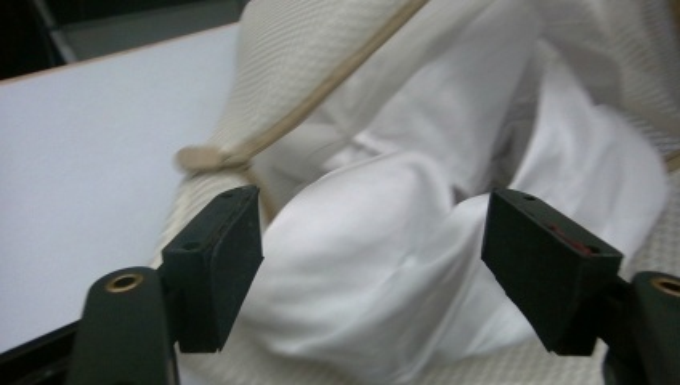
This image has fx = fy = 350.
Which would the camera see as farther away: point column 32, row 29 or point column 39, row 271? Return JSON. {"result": "point column 32, row 29"}
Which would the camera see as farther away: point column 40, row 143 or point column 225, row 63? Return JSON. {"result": "point column 225, row 63"}
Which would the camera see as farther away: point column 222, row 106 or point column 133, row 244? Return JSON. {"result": "point column 222, row 106"}
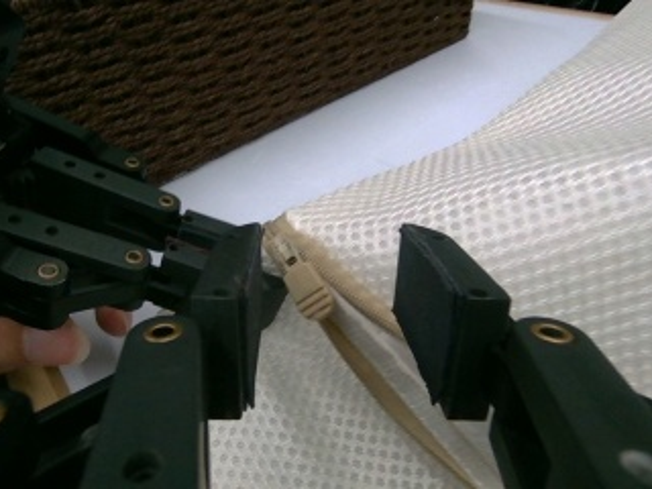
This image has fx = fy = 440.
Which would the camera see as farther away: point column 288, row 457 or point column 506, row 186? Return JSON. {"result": "point column 288, row 457"}
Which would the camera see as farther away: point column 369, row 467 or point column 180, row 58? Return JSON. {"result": "point column 180, row 58"}
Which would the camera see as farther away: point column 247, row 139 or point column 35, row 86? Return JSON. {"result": "point column 247, row 139"}
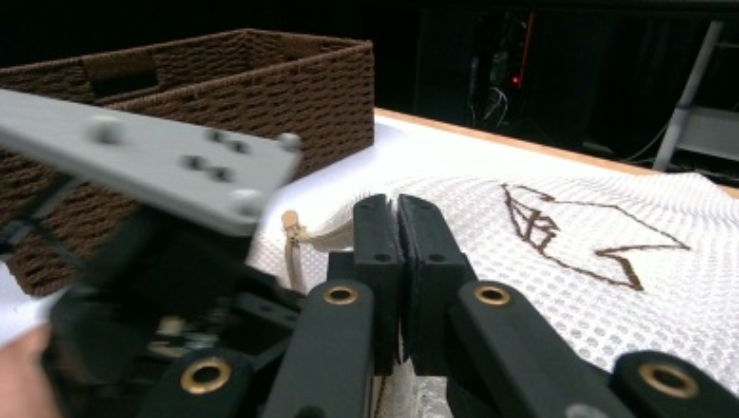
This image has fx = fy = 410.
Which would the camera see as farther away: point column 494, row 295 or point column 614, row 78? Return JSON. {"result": "point column 614, row 78"}
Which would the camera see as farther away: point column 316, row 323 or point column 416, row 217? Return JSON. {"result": "point column 416, row 217"}
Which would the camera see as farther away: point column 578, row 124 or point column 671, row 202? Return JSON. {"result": "point column 578, row 124"}
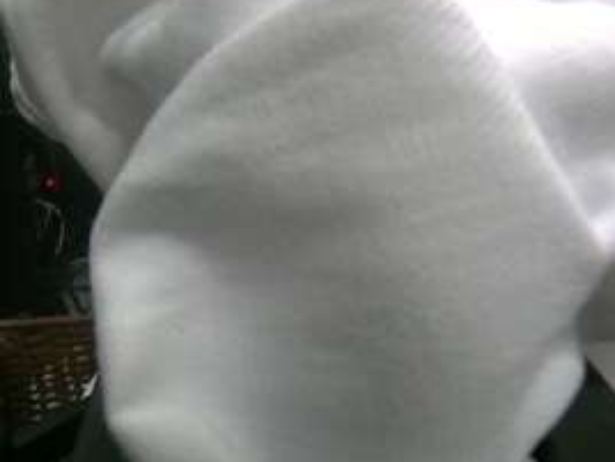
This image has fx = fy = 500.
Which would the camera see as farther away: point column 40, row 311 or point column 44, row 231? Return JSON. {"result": "point column 44, row 231"}
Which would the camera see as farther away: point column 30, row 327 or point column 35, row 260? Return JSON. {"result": "point column 35, row 260"}
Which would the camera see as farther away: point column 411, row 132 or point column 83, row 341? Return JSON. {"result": "point column 83, row 341"}
